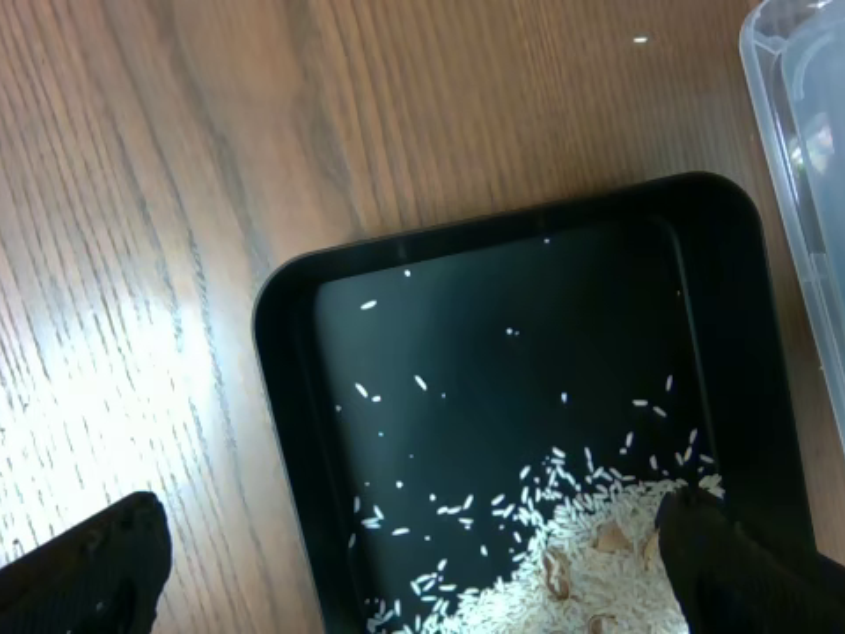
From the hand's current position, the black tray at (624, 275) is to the right.
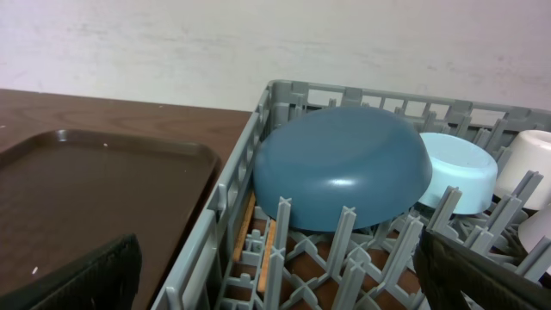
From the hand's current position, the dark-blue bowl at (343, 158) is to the right.
